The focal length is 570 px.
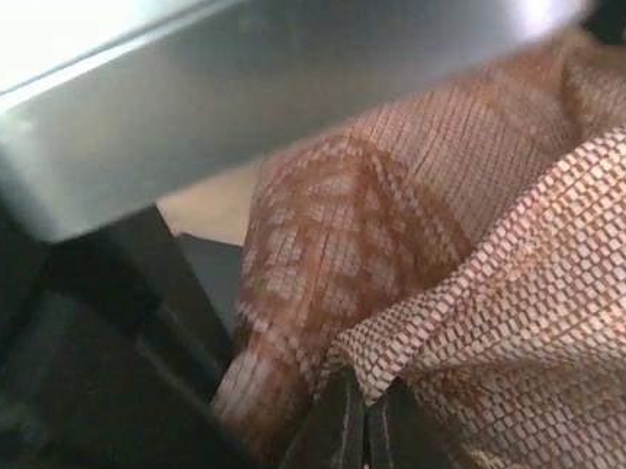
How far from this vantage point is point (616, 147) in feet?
0.296

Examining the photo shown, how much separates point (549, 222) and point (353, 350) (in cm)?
3.9

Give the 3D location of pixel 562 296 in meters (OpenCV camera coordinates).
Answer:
(0.041, 0.010, 0.091)

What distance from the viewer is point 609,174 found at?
90 millimetres

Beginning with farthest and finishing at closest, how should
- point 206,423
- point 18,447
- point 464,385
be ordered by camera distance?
point 464,385
point 206,423
point 18,447

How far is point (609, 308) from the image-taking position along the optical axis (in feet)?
0.286

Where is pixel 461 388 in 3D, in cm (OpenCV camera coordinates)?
(2.5, 2.6, 9.6)

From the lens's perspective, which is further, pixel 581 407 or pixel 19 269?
pixel 581 407

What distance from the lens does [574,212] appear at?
0.301ft

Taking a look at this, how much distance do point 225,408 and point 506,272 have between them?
5.0 cm

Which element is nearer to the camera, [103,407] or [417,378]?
[103,407]

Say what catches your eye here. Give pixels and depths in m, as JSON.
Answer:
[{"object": "pillow", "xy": [616, 296], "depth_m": 0.087}]

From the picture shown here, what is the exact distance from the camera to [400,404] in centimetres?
8.2

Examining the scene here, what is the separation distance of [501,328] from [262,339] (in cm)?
4.0

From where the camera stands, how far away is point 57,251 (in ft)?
0.219

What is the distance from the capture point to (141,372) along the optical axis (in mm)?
66

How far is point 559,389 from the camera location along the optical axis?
0.091m

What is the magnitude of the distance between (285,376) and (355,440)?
22mm
